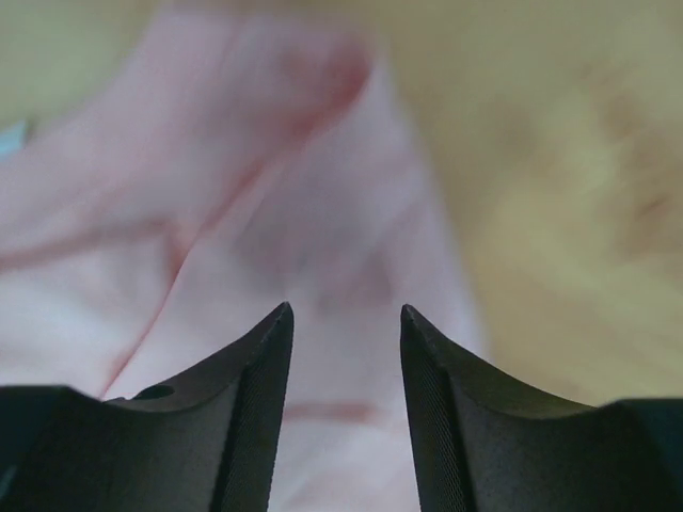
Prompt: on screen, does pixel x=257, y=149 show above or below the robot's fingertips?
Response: above

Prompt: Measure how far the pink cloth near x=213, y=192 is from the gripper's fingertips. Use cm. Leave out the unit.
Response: 6.3

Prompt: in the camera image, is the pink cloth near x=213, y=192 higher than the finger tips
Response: yes

